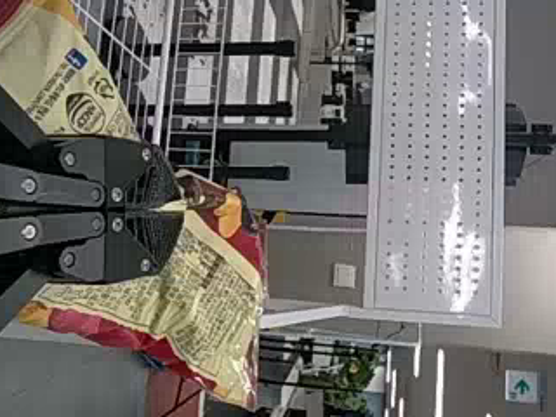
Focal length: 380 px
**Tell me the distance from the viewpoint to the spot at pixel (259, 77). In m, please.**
4.513 metres

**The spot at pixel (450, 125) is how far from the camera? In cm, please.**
54.1 centimetres

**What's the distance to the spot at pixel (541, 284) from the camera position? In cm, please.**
195.0 centimetres

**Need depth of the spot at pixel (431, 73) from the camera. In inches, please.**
21.8 inches

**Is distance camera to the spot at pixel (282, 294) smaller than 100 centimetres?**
no

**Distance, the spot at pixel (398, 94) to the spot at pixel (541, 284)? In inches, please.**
77.6 inches

